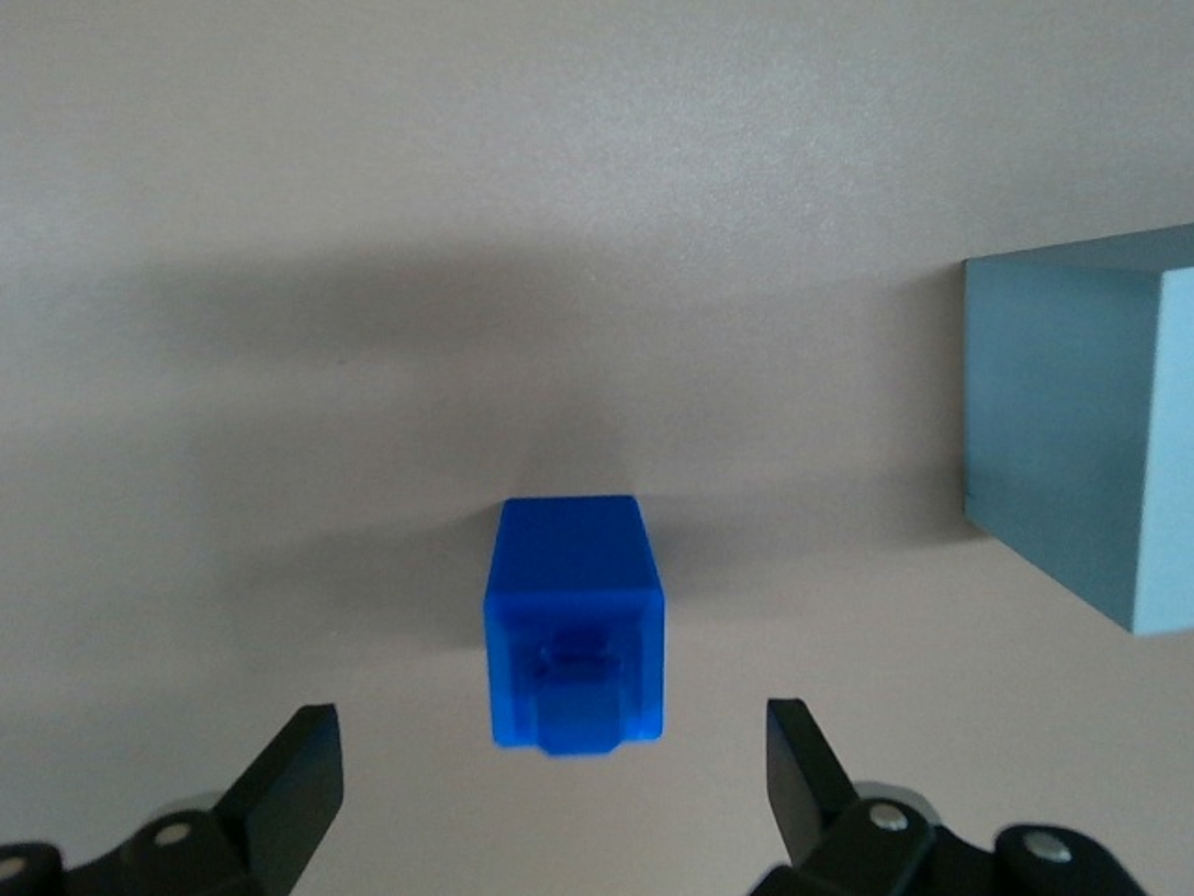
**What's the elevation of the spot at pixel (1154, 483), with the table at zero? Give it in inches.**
3.1

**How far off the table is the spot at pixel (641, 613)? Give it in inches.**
2.8

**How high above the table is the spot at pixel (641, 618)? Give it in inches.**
2.8

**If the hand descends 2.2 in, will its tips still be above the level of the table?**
yes

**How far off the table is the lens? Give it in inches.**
8.9

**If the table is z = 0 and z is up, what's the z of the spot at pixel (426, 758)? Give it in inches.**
0.0

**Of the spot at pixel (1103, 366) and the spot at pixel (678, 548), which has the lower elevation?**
spot at pixel (678, 548)

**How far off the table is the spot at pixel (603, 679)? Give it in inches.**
3.1

